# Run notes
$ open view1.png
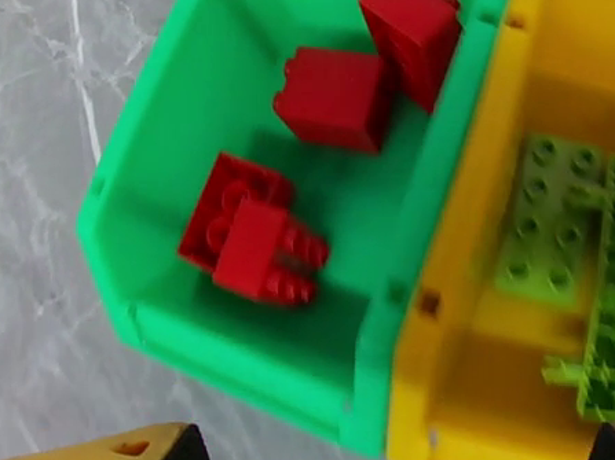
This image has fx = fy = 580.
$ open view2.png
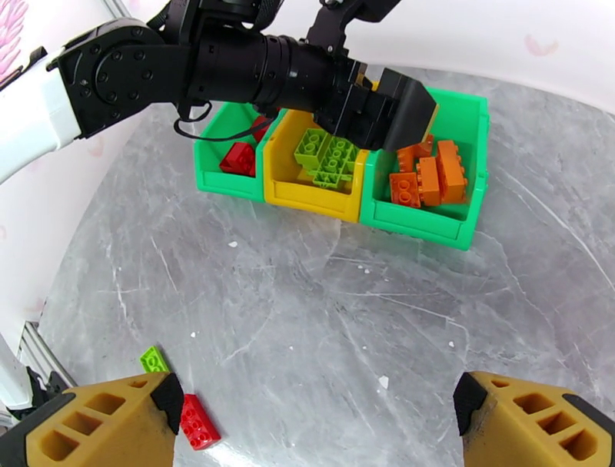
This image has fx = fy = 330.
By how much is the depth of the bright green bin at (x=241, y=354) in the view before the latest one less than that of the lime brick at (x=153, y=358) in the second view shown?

16.0 cm

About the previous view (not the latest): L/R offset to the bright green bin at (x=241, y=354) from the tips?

left: 5.5 cm

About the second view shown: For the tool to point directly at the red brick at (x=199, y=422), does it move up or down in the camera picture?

down

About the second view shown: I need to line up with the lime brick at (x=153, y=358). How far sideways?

left: 20.8 cm

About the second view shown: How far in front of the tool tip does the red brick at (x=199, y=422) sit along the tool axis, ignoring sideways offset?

10.7 cm

